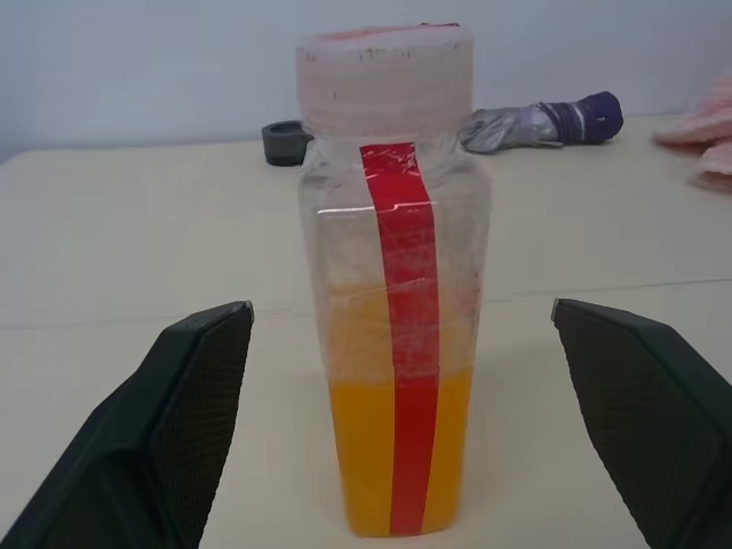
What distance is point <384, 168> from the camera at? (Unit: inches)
Point <384, 168> sits about 4.1 in away.

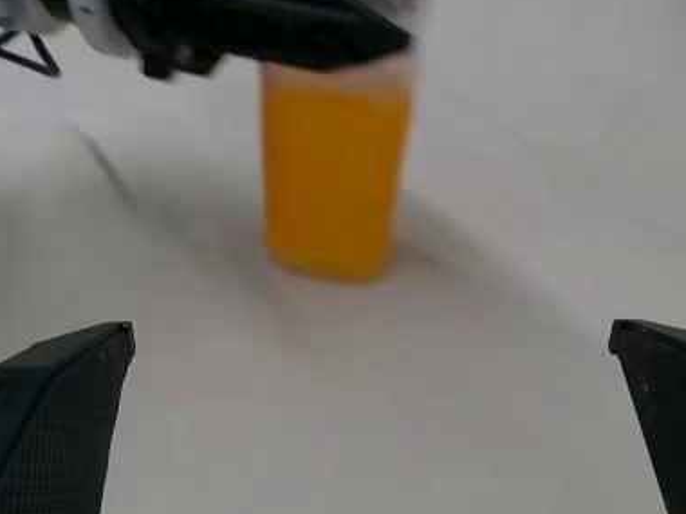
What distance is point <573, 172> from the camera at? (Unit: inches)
Point <573, 172> sits about 15.5 in away.

